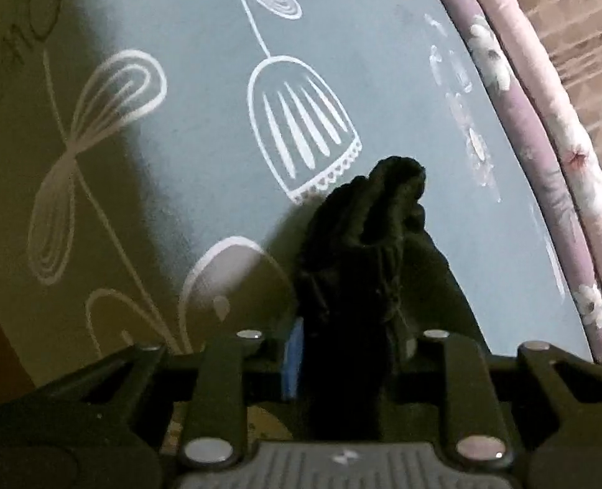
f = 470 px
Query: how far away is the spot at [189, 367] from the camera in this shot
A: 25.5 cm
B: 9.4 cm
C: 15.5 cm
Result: B
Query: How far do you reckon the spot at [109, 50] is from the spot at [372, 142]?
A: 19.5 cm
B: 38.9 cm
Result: A
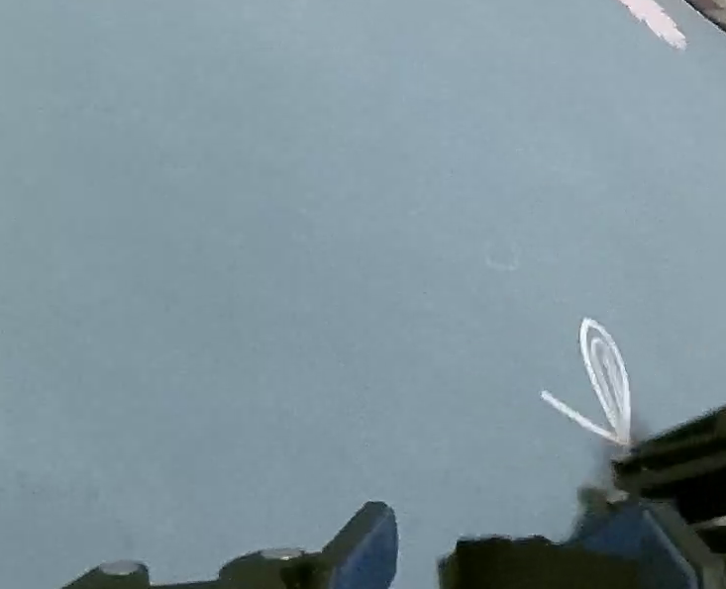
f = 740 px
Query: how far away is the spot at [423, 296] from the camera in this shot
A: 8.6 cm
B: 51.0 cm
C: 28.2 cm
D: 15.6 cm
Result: C
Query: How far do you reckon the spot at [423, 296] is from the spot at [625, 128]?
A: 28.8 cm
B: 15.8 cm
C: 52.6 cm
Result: A
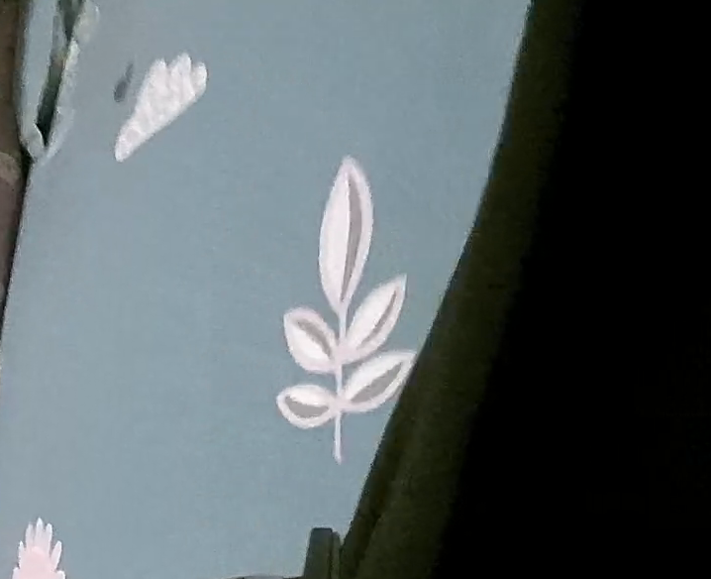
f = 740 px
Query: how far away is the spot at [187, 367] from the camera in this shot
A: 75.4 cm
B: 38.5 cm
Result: B
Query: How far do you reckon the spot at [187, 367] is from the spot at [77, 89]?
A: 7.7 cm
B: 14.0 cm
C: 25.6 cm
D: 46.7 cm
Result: D
